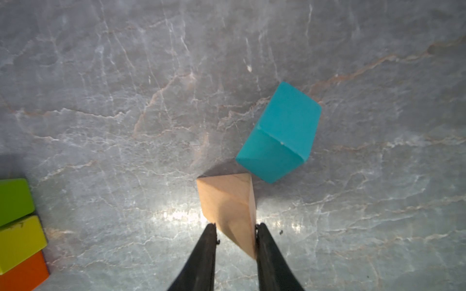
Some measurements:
jaw alignment to the tan triangular wooden prism (cm; use signs: + is right and up) = [-0.6, 1.6]
gripper advance needed to reach the tan triangular wooden prism (cm) = 1.6
